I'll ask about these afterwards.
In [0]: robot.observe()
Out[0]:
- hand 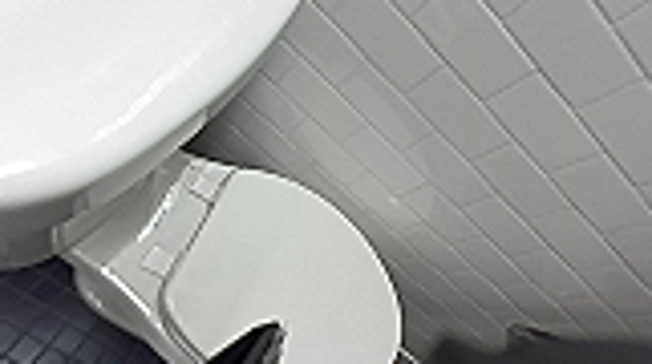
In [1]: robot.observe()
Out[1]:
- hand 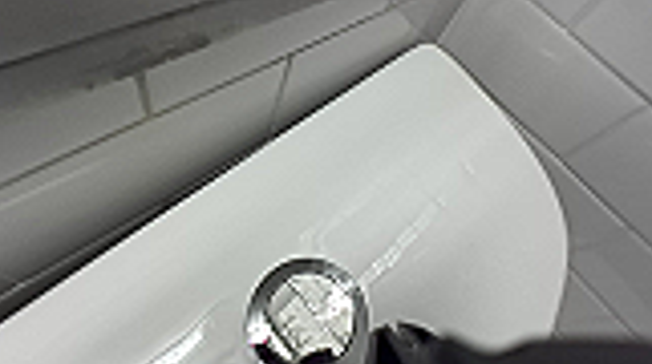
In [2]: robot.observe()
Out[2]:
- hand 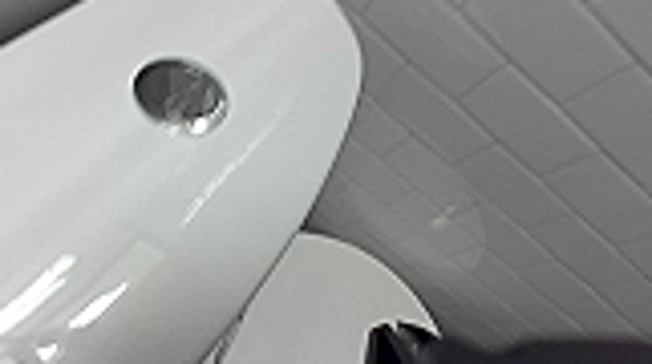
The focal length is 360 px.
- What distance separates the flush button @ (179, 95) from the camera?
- 23.9 cm
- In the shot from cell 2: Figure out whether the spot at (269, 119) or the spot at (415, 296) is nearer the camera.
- The spot at (269, 119)
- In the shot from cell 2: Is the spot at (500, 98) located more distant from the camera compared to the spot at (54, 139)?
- Yes
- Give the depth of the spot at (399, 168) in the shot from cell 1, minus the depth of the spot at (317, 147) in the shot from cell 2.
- 5.8 cm
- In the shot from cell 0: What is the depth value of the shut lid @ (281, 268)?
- 63.9 cm
